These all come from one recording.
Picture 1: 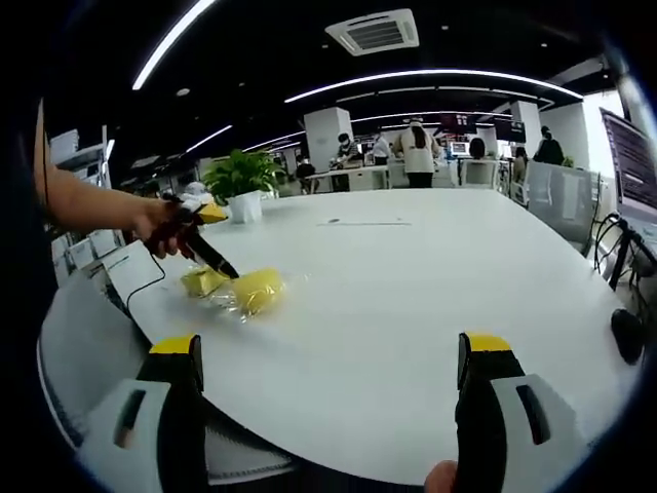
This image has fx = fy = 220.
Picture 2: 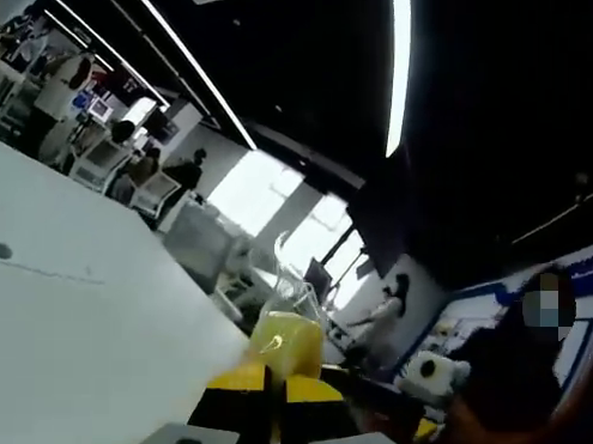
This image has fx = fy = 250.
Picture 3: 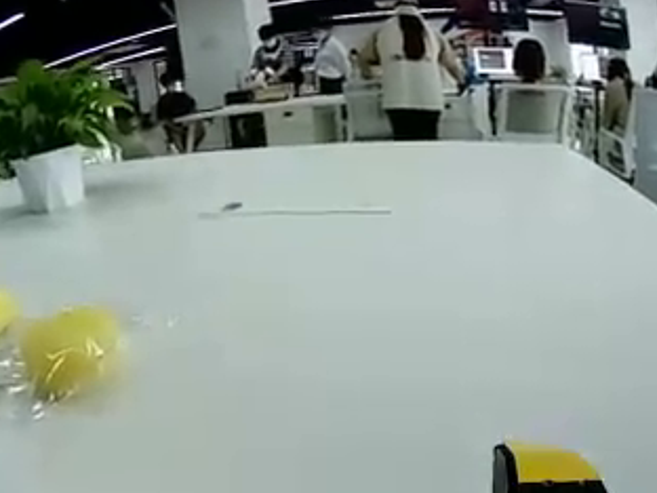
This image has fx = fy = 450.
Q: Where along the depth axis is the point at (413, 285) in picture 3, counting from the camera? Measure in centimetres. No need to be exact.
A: From where the picture was taken, the point at (413, 285) in picture 3 is about 40 cm away.
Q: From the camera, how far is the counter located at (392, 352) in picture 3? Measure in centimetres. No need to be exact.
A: The depth of the counter located at (392, 352) in picture 3 is 31 cm.
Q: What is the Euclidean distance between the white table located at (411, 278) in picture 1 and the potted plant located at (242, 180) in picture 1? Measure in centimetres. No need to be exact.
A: Going straight from the white table located at (411, 278) in picture 1 to the potted plant located at (242, 180) in picture 1 covers 77 cm.
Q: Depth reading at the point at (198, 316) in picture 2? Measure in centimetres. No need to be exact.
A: Judging by eye, the point at (198, 316) in picture 2 is 63 cm from the camera.
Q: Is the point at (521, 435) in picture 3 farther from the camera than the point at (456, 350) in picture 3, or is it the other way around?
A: Checking the point at (521, 435) in picture 3 against the point at (456, 350) in picture 3, the farther from the camera turns out to be the point at (456, 350) in picture 3.
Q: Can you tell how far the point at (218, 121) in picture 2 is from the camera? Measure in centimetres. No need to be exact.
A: The photo places the point at (218, 121) in picture 2 at a depth of 543 cm.
